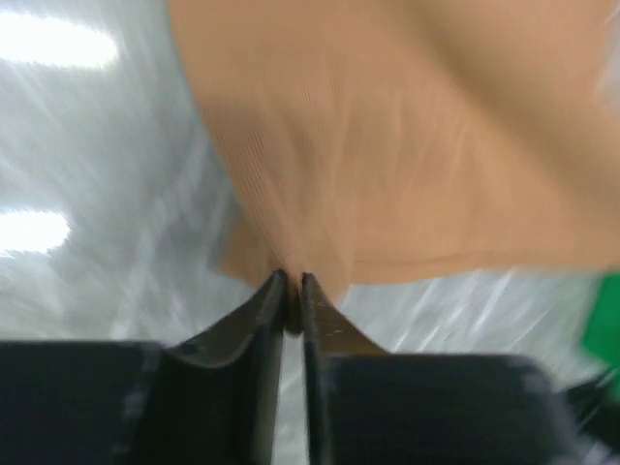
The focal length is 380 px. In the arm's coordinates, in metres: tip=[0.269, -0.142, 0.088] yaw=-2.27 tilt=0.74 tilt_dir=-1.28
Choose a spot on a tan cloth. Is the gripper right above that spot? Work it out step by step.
Tan cloth: pixel (401, 140)
Going straight down, the gripper lands at: (239, 232)
Gap right in the image ≈ 0.101 m
Gap up in the image ≈ 0.049 m
Image right, in the arm's axes = (cos(yaw), sin(yaw)) = (cos(-2.27), sin(-2.27)) = (-0.644, -0.765)
Image up, in the arm's axes = (-sin(yaw), cos(yaw)) = (0.765, -0.644)
Move = gap right · image right + gap up · image up = 0.101 · (-0.644, -0.765) + 0.049 · (0.765, -0.644) = (-0.028, -0.109) m
Target = tip + move = (0.269, -0.142) + (-0.028, -0.109) = (0.241, -0.251) m
Distance to move = √((-0.028)² + (-0.109)²) = 0.113 m
Lined up (within 0.02 m)? 0.113 ≥ 0.02, so no
